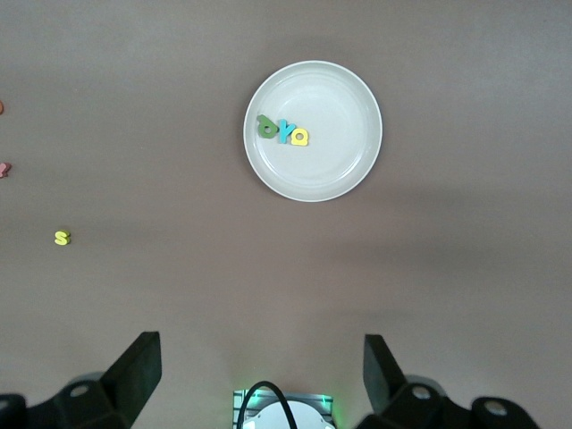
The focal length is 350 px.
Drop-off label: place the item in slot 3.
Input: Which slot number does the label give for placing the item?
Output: The label says slot 3.
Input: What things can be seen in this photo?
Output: There is a pale round plate holding green, blue and yellow letters, a yellow letter S and partly visible red and pink pieces on the left, and black gripper parts with a black cable at the bottom.
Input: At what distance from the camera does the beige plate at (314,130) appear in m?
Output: 0.511
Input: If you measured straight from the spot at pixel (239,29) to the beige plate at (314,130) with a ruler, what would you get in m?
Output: 0.172
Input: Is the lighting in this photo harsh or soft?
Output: The lighting is soft and fairly even, with only faint shadows on the surface.
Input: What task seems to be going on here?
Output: The robot seems to be moving small colourful letters onto a plate, perhaps to spell something.
